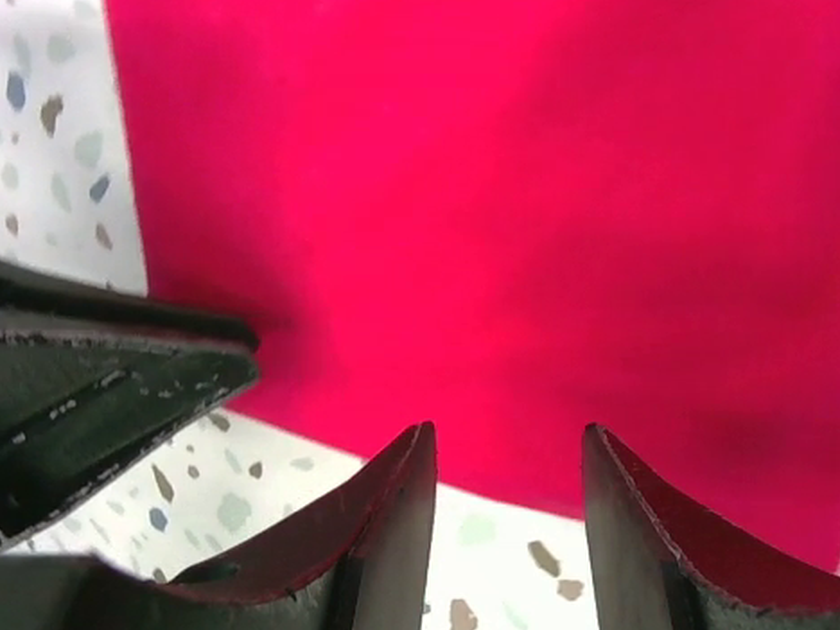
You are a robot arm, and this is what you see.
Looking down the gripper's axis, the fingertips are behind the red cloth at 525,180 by 67 mm.
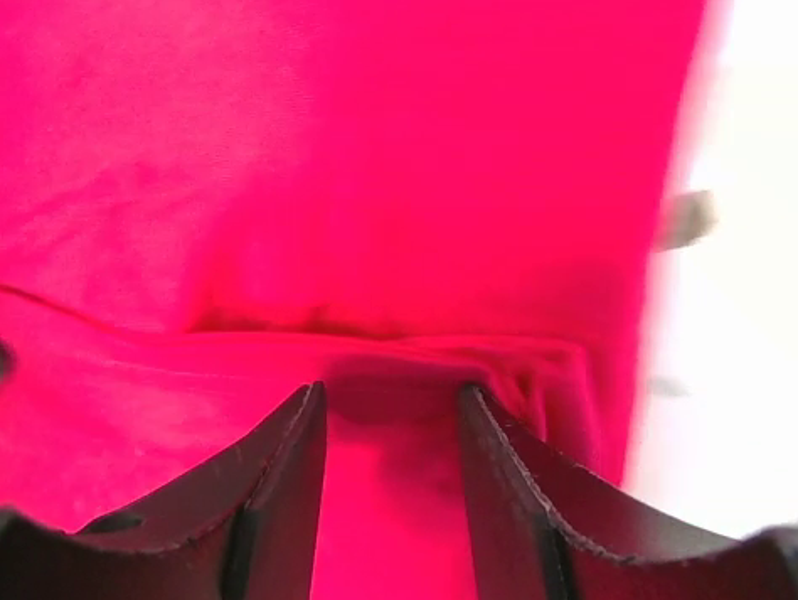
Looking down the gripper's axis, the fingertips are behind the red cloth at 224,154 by 44 mm.
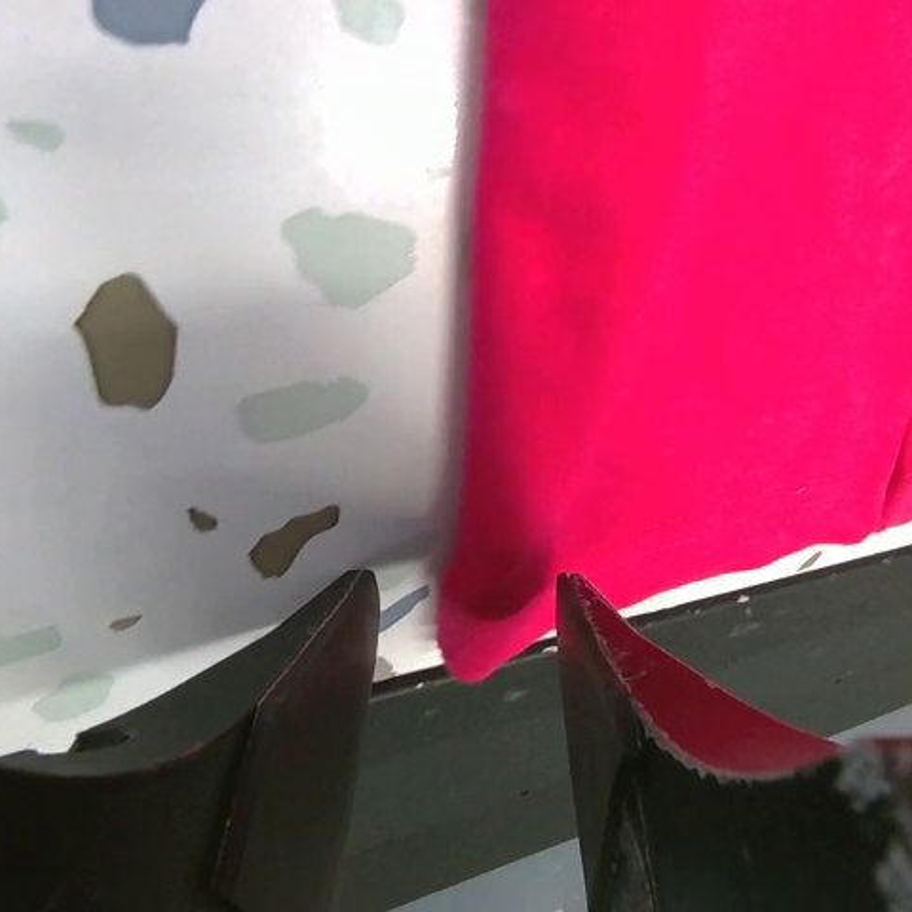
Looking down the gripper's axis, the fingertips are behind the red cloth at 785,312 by 39 mm.
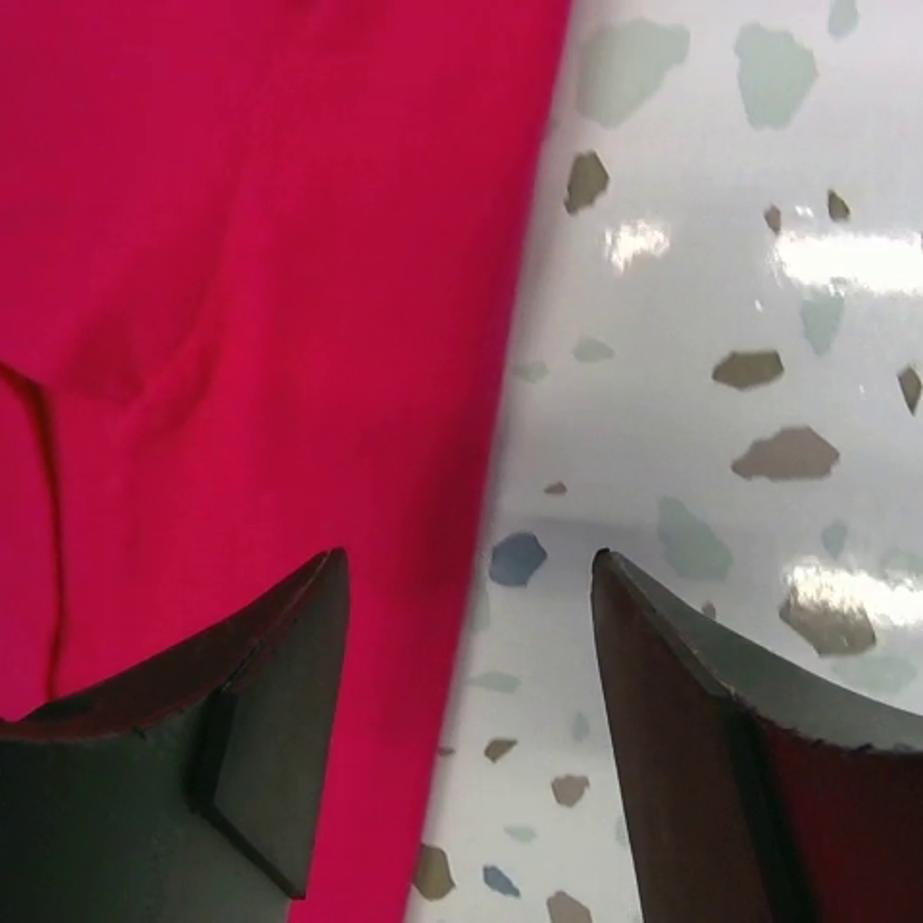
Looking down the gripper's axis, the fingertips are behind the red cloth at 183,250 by 71 mm.
